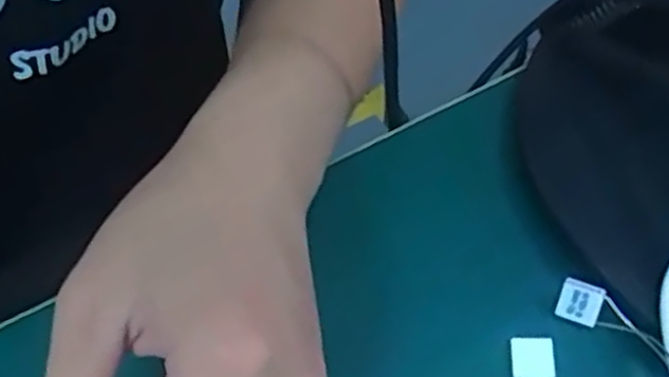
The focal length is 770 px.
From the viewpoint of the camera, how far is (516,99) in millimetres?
335

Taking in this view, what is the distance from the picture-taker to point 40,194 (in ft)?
1.410

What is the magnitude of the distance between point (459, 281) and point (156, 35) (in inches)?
8.61

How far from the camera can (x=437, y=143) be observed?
0.343 metres

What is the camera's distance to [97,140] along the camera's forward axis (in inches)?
16.97

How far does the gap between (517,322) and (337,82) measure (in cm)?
12.0

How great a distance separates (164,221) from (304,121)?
2.92 inches

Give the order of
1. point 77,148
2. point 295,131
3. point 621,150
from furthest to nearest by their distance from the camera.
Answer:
point 77,148
point 621,150
point 295,131

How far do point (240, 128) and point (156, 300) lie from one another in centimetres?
7.1

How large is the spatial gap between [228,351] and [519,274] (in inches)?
5.74

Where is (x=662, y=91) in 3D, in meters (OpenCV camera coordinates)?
(0.142, -0.042, 0.331)

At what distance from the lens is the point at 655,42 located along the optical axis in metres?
0.343

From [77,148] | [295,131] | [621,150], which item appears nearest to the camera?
[295,131]

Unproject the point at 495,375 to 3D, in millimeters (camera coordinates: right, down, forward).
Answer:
(62, 72, 293)

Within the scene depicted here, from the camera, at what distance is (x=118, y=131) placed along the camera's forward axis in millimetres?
428

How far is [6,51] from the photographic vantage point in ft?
0.979

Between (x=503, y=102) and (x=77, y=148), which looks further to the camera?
(x=77, y=148)

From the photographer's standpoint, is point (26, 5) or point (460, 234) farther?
point (460, 234)

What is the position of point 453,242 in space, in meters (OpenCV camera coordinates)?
(0.051, 0.023, 0.323)

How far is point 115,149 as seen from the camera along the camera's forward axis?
430 millimetres

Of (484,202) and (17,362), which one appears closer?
(17,362)

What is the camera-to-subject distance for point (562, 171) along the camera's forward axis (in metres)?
0.315

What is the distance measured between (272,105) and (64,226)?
8.08 inches
